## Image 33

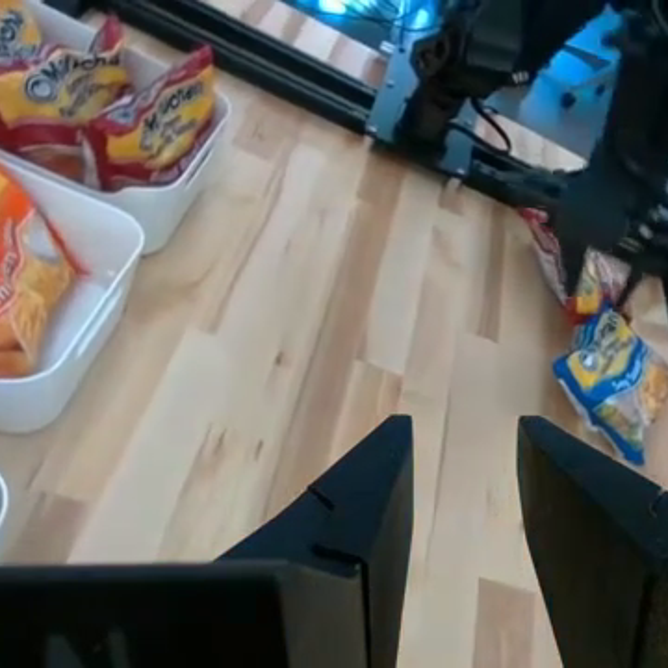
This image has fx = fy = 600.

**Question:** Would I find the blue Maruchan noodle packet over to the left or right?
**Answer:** right

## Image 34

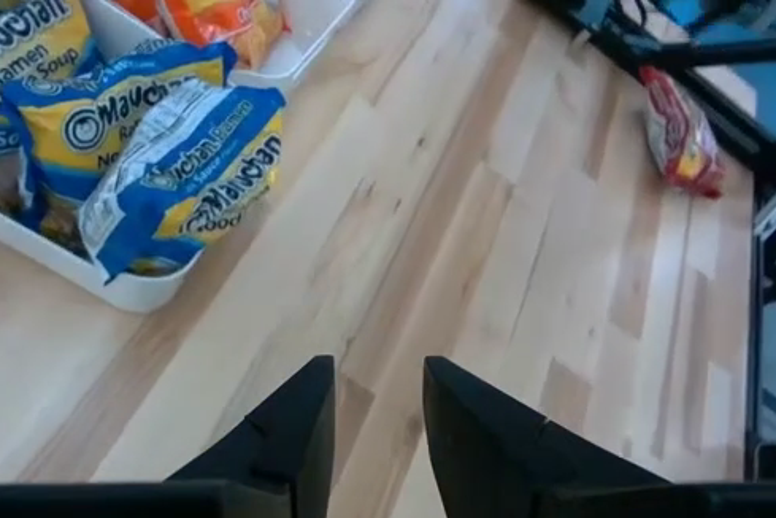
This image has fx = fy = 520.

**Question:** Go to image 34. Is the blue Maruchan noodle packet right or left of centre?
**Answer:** left

